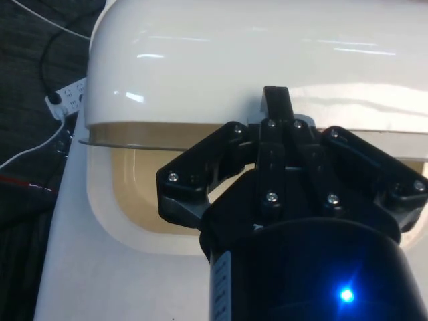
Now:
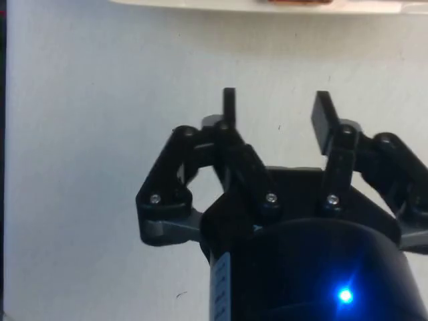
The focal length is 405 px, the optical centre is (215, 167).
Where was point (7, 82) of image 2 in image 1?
[43, 280]
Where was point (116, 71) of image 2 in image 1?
[131, 271]
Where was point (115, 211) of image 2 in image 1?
out of view
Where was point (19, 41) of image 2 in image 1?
[58, 249]
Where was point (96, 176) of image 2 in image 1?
out of view
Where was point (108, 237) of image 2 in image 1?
out of view
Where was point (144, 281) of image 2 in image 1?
out of view
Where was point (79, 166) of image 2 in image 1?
out of view
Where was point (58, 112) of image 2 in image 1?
[81, 304]
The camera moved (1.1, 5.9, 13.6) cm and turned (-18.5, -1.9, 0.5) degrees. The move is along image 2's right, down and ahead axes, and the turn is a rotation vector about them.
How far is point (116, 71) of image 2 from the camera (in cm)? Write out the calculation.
Match in image 1: (131, 271)
Lens distortion: small
With the camera's turn undone = (131, 271) rotated by (18.5, 1.9, -0.5) degrees = (148, 138)
Parallax in y = 138 − 71 = 67 px
Pixels from centre = 138 − 167 = -29 px
Depth = (focal length × move down − pixels from centre × move ahead) / parallax = (405 × 5.9 − (-29) × 13.6) / 67 = (2389.5 − (-394.4)) / 67 = 2783.9 / 67 = 41.6 cm
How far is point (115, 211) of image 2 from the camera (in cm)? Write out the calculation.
Match in image 1: out of view, so can't triangulate
Depth by eye ≈ 48.2 cm
